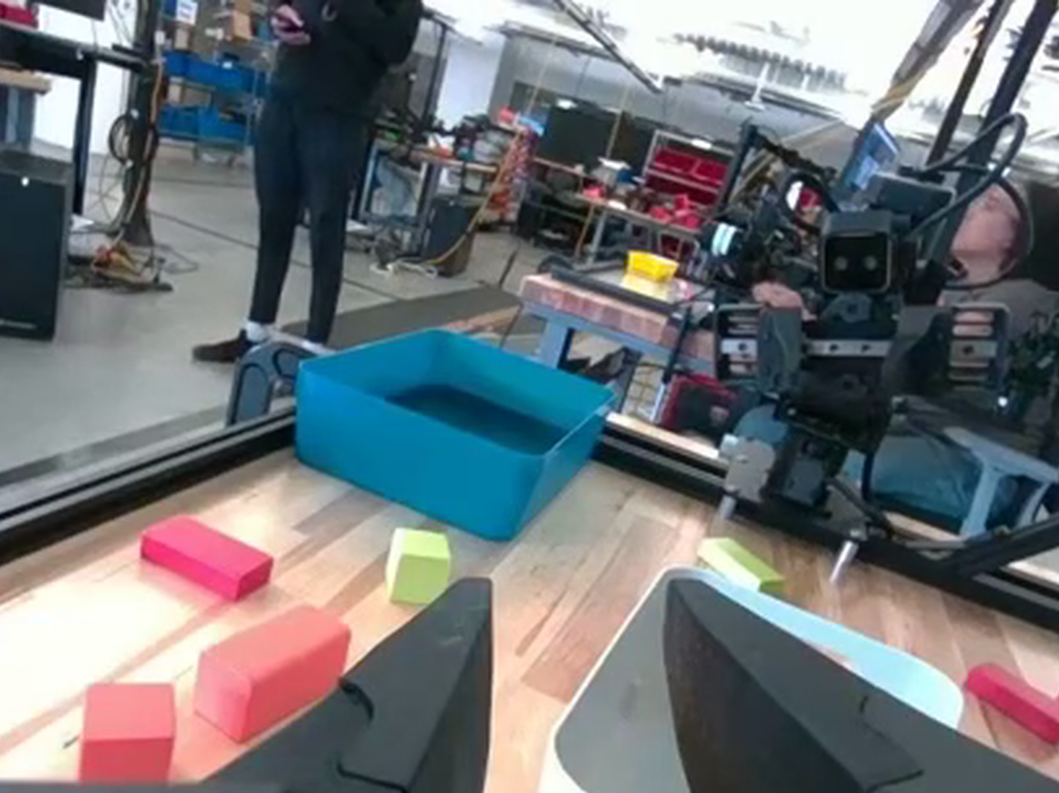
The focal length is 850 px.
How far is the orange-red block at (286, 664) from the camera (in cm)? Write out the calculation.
Actual span ≈ 7.0 cm
Edges: (196, 710), (349, 633)
Apparent span = √((349 − 196)² + (710 − 633)²) = 171 px
Distance = focal length × actual span / apparent span = 850 × 7.0 / 171 = 34.8 cm
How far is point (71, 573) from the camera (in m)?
0.406
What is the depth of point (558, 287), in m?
1.788
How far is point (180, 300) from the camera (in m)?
3.869
